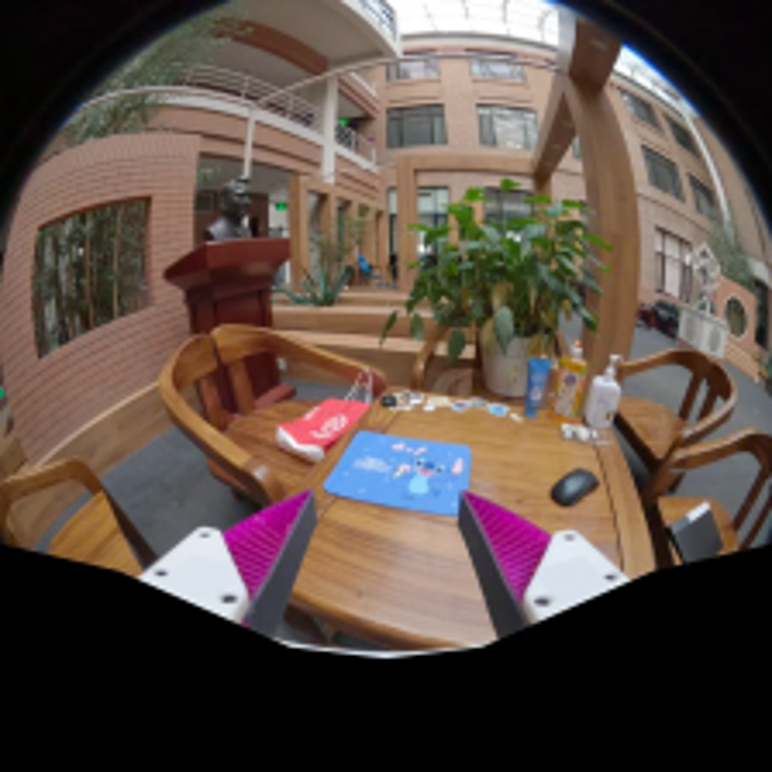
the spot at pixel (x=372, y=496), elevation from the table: 0.0 cm.
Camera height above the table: 38.9 cm.
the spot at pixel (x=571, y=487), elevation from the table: 3.0 cm.
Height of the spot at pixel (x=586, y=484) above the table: 3.1 cm.
